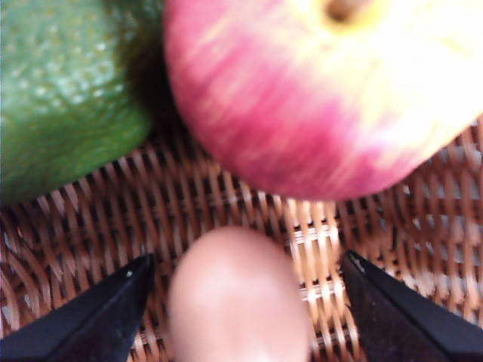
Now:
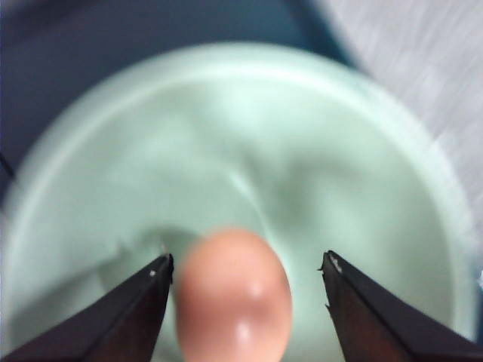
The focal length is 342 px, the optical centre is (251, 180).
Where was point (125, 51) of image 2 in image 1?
out of view
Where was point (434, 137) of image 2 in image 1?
out of view
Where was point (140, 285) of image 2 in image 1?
on the gripper
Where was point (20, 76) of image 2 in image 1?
out of view
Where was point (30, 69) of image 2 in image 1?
out of view
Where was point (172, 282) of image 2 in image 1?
on the gripper
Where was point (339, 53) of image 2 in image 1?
out of view
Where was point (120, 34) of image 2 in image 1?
out of view
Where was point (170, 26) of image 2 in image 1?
out of view
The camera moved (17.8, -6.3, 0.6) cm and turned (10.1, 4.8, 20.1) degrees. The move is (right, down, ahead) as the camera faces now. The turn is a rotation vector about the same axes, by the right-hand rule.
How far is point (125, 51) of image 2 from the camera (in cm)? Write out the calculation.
Match in image 1: out of view, so can't triangulate
Estimated depth ≈ 15.4 cm
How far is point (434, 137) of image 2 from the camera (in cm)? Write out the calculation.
Match in image 1: out of view, so can't triangulate
Estimated depth ≈ 17.7 cm
